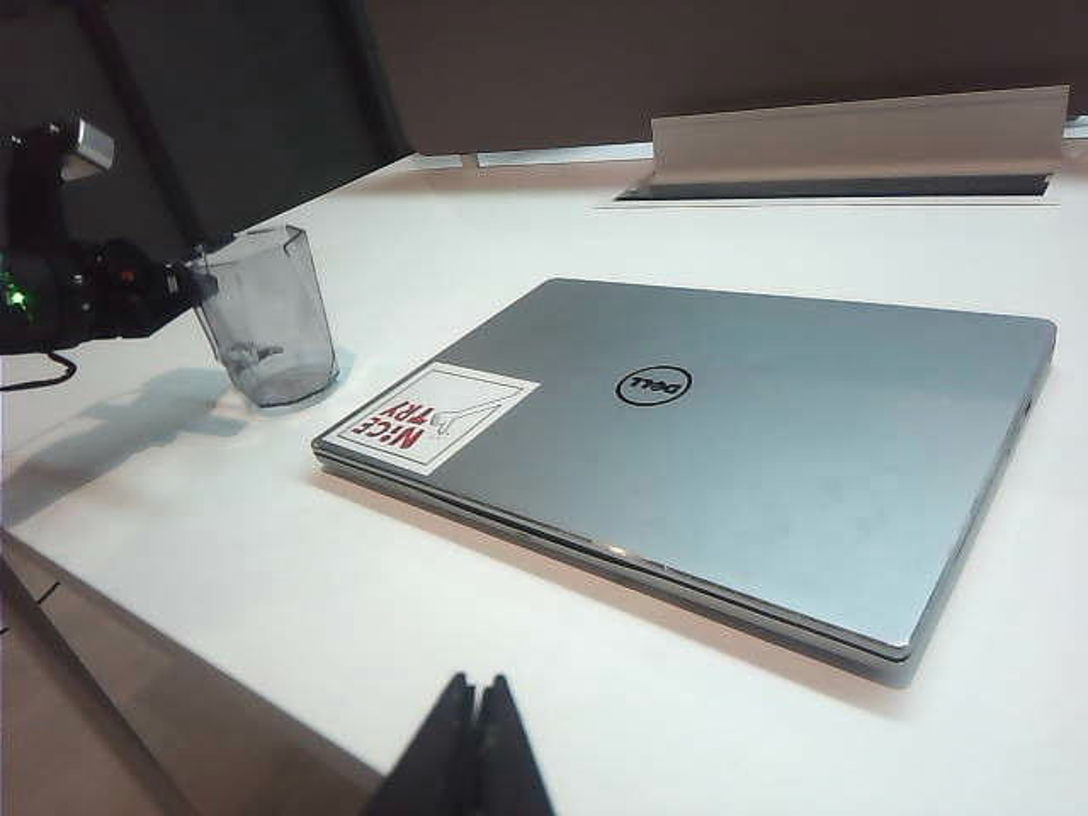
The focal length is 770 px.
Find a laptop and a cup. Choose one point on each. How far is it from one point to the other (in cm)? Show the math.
Laptop: pixel (747, 442), depth ~ 34.5 cm
Cup: pixel (274, 320), depth ~ 49.2 cm
Gap in the image plane ~ 27.3 cm
Depth gap = 49.2 - 34.5 = 14.7 cm
Distance = sqrt(gap in the image plane**2 + depth gap**2) = sqrt(27.3**2 + 14.7**2) = 31.0 cm
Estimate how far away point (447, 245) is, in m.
0.767
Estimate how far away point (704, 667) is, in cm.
27.2
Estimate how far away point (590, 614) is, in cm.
30.5
